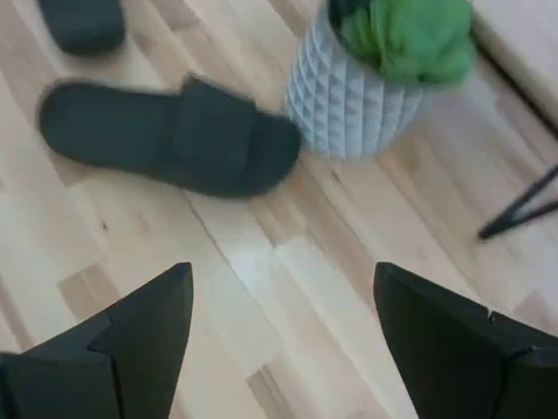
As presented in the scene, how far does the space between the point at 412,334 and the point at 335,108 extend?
0.28 meters

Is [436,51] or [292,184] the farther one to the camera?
[292,184]

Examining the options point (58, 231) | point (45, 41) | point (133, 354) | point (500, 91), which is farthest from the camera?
point (500, 91)

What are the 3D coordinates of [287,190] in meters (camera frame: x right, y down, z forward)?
(0.008, -0.019, 0.385)

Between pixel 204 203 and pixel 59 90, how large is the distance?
6.48 inches

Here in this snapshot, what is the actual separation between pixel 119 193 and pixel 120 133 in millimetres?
55

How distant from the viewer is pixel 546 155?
0.50 meters

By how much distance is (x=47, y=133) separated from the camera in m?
0.31

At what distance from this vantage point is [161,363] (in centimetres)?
7.7

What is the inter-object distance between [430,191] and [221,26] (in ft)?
1.00

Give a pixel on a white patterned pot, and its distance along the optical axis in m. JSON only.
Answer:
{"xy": [358, 93], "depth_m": 0.311}

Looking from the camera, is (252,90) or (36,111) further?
(252,90)

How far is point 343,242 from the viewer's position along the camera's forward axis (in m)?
0.38

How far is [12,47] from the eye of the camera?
0.36 metres

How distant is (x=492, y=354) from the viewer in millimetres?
64

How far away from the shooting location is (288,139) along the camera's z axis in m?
0.37

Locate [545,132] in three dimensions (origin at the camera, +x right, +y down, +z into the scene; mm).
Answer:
(342, -99, 510)

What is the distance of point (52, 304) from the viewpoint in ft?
0.96
